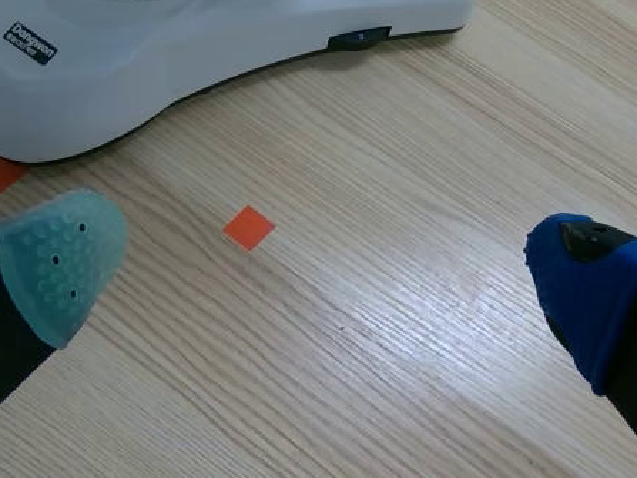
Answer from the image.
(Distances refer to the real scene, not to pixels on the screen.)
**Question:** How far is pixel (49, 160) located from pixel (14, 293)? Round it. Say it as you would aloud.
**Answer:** Twenty-one centimetres.

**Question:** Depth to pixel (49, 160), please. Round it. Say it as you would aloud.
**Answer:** Twenty-eight centimetres.

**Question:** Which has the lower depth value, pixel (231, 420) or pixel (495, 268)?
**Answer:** Pixel (231, 420).

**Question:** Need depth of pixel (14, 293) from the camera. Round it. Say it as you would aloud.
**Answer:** Ten centimetres.

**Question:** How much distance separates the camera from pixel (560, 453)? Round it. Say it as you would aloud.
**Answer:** Twenty-seven centimetres.

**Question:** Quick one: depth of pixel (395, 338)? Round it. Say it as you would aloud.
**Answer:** Twenty-eight centimetres.

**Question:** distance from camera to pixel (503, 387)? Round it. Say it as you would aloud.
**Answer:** Twenty-eight centimetres.

